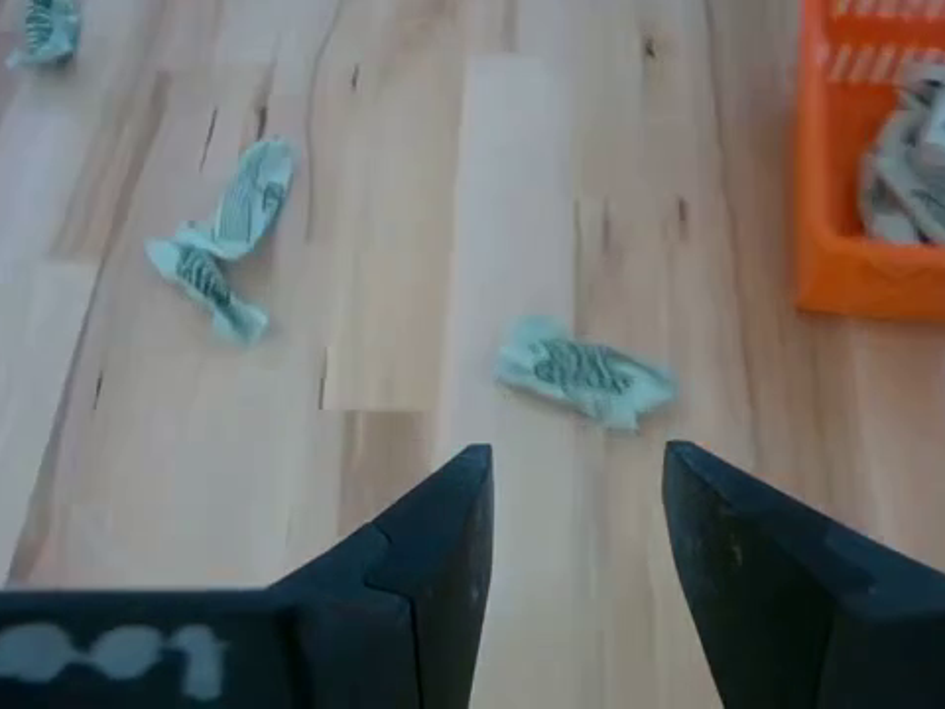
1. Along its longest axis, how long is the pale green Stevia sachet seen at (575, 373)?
5.2 cm.
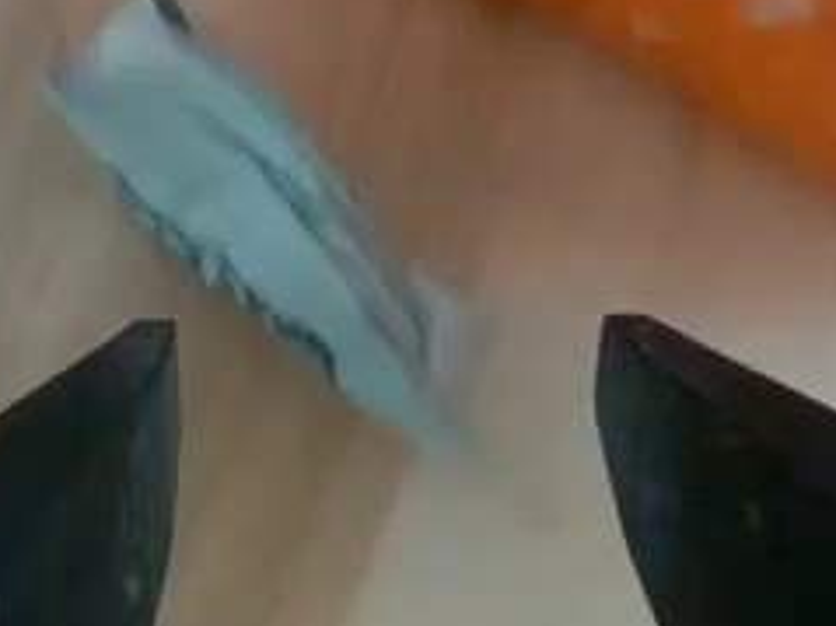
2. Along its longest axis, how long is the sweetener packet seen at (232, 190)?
5.9 cm.
